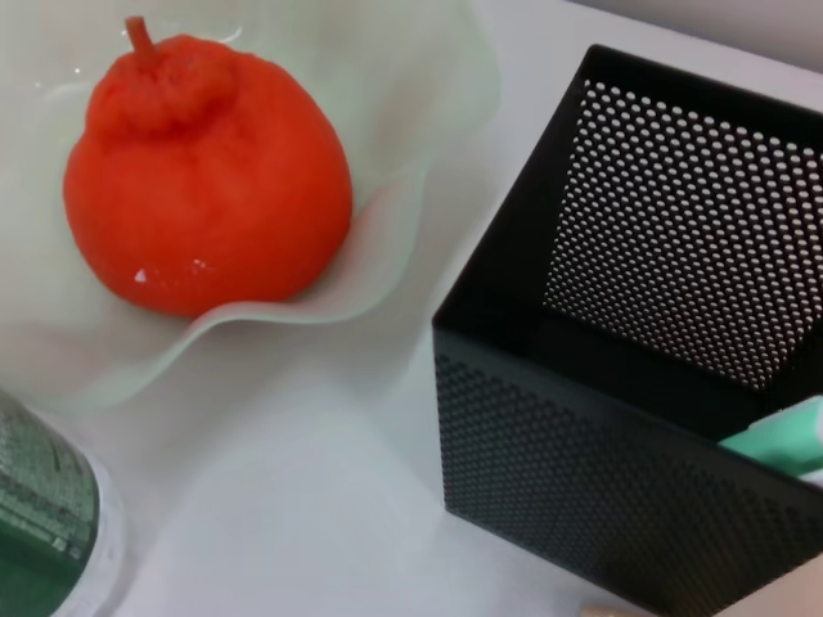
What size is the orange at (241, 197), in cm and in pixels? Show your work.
Actual size ≈ 8.0 cm
Opposite edges: (81, 139), (345, 235)
Size in pixels = √((345 - 81)² + (235 - 139)²) = 281 px
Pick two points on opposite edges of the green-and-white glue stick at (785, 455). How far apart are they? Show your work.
Actual size ≈ 1.1 cm
Opposite edges: (769, 415), (794, 477)
Size in pixels = √((794 - 769)² + (477 - 415)²) = 67 px
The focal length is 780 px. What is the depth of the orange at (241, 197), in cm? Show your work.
Distance = focal length · actual size / size in pixels = 780 · 8.0 / 281 = 22.2 cm
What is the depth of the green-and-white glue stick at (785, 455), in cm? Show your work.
Distance = focal length · actual size / size in pixels = 780 · 1.1 / 67 = 12.8 cm
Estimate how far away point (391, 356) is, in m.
0.245
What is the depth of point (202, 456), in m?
0.233
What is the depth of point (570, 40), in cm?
30.9
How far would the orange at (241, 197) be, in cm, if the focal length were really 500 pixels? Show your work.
Distance = focal length · actual size / size in pixels = 500 · 8.0 / 281 = 14.2 cm
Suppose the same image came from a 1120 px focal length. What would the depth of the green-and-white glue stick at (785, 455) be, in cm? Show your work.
Distance = focal length · actual size / size in pixels = 1120 · 1.1 / 67 = 18.4 cm
